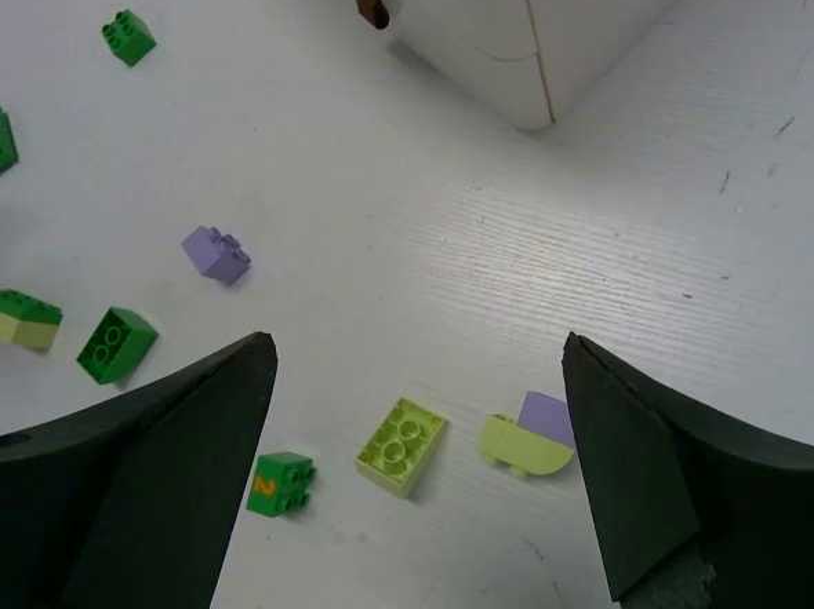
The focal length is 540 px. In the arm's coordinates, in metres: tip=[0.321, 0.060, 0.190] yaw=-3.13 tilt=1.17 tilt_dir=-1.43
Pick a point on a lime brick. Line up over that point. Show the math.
Lime brick: pixel (402, 445)
Where the gripper would land: (522, 390)
Gap right in the picture: about -0.066 m
Gap up in the picture: about -0.031 m
Picture right, in the arm's axes = (cos(yaw), sin(yaw)) = (cos(-3.13), sin(-3.13)) = (-1.000, -0.012)
Picture up, in the arm's axes = (-sin(yaw), cos(yaw)) = (0.012, -1.000)
Move = gap right * picture right + gap up * picture up = -0.066 * (-1.000, -0.012) + (-0.031) * (0.012, -1.000) = (0.066, 0.032) m
Goal = tip + move = (0.321, 0.060) + (0.066, 0.032) = (0.387, 0.092) m
Distance to move = sqrt(0.066^2 + 0.032^2) = 0.073 m
Already lined up (within 0.02 m)? 0.073 >= 0.02, so no
